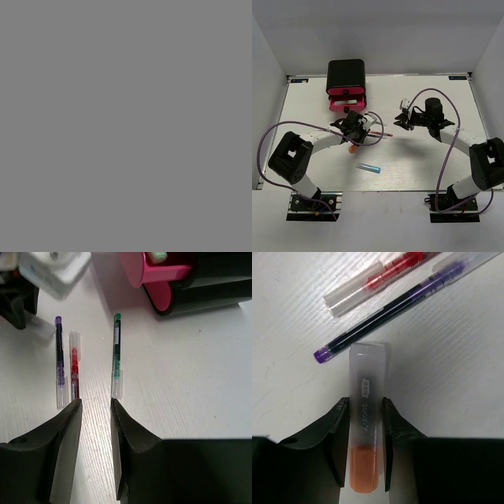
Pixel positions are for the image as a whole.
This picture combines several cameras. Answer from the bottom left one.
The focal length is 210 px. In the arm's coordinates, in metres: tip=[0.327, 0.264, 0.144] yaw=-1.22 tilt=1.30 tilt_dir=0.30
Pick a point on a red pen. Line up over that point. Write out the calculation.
Red pen: at (74, 364)
Spot straight below the gripper: (80, 432)
Error right in the picture ≈ -0.014 m
Error up in the picture ≈ 0.092 m
Picture right, in the arm's axes = (cos(yaw), sin(yaw)) = (cos(-1.22), sin(-1.22)) = (0.344, -0.939)
Picture up, in the arm's axes = (-sin(yaw), cos(yaw)) = (0.939, 0.344)
Move = error right * picture right + error up * picture up = -0.014 * (0.344, -0.939) + 0.092 * (0.939, 0.344) = (0.082, 0.045) m
Target = tip + move = (0.327, 0.264) + (0.082, 0.045) = (0.409, 0.309) m
Distance to move = sqrt(0.082^2 + 0.045^2) = 0.094 m
Lined up to begin with (within 0.02 m)? 0.094 >= 0.02, so no
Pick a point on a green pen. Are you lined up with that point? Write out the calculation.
Green pen: at (116, 352)
Spot straight below the gripper: (80, 432)
Error right in the picture ≈ 0.045 m
Error up in the picture ≈ 0.118 m
Picture right, in the arm's axes = (cos(yaw), sin(yaw)) = (cos(-1.22), sin(-1.22)) = (0.344, -0.939)
Picture up, in the arm's axes = (-sin(yaw), cos(yaw)) = (0.939, 0.344)
Move = error right * picture right + error up * picture up = 0.045 * (0.344, -0.939) + 0.118 * (0.939, 0.344) = (0.126, -0.002) m
Target = tip + move = (0.327, 0.264) + (0.126, -0.002) = (0.453, 0.262) m
Distance to move = sqrt(0.126^2 + (-0.002)^2) = 0.126 m
Lined up (within 0.02 m)? 0.126 >= 0.02, so no
